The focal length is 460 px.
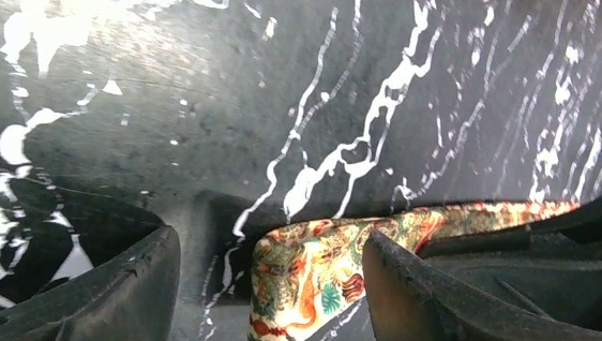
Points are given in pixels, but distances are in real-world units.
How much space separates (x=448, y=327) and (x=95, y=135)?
0.326 ft

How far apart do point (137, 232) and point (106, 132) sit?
0.03m

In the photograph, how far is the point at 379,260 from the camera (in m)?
0.12

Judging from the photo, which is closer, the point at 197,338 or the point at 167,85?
the point at 167,85

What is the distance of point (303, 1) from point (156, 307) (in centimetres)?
11.0

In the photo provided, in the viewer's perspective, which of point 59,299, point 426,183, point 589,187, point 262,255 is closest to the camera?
point 59,299

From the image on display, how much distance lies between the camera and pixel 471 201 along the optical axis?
0.29 meters

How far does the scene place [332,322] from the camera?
22.4 cm

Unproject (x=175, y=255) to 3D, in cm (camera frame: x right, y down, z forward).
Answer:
(-3.8, 2.6, 13.7)

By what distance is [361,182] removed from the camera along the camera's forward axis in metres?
0.21

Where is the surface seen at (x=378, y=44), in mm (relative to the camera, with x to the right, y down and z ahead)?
(32, -52, 194)

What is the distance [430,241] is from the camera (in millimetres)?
247

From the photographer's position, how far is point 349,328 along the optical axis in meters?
0.23

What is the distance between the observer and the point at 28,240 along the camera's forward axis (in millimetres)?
118

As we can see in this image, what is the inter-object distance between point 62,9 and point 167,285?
0.250ft

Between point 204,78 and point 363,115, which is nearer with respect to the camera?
point 204,78

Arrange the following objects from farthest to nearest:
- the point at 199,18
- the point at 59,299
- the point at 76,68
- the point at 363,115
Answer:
the point at 363,115 → the point at 199,18 → the point at 76,68 → the point at 59,299

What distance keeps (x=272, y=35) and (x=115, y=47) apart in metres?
0.05

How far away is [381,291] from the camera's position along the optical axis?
0.385ft

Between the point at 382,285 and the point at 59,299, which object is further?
the point at 382,285

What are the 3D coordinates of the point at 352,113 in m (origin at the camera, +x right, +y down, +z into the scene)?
(0.021, -0.024, 0.194)

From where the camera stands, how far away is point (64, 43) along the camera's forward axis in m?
0.11

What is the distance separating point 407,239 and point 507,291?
1.98 inches
